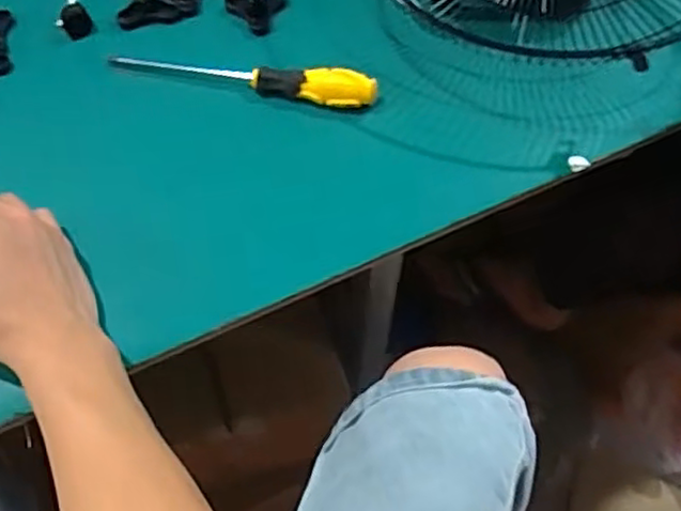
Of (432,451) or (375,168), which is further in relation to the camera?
(375,168)

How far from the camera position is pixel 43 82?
1.976 ft

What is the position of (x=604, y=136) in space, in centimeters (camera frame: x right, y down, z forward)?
(20.4, -9.3, 57.8)

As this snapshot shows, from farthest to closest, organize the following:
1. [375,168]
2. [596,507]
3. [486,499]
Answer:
[596,507] → [375,168] → [486,499]

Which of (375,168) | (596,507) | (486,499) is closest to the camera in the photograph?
(486,499)

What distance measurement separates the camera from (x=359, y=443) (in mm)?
493

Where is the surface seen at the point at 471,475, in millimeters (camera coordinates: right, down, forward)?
(82, 139, 465)

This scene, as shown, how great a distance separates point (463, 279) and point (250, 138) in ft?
1.855

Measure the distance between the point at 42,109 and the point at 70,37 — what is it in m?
0.083

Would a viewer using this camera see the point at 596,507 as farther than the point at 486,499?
Yes

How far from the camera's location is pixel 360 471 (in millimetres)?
478

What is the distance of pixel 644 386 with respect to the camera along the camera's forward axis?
1091 mm

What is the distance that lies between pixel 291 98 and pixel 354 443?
27.7 cm

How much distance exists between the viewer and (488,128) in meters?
0.576

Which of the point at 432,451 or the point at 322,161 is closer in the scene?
the point at 432,451

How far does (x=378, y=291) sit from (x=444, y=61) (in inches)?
7.95

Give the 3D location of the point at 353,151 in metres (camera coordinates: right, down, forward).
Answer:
(0.009, -0.084, 0.580)

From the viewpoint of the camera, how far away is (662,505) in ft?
3.504

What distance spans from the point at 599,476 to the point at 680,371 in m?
0.192

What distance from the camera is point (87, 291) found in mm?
476

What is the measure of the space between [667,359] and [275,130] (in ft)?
2.529

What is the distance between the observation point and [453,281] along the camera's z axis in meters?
1.084

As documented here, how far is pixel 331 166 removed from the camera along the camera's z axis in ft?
1.901
